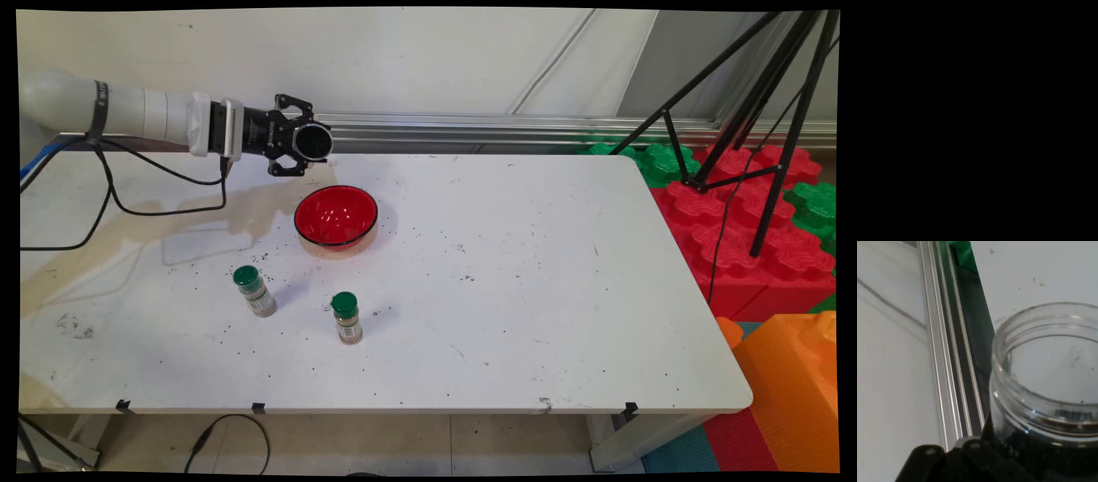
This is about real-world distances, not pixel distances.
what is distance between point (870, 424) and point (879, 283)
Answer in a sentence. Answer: Point (870, 424) and point (879, 283) sit about 33.7 cm from each other.
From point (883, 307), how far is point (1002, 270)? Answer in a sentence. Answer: In the real scene, point (883, 307) and point (1002, 270) are separated by 30.2 cm, point to point.
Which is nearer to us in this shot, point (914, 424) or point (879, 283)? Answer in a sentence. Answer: Point (914, 424) and point (879, 283) differ in depth, and the closer of them is point (914, 424).
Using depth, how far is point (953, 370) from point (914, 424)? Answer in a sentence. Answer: The distance from point (953, 370) to point (914, 424) is 11.2 cm.
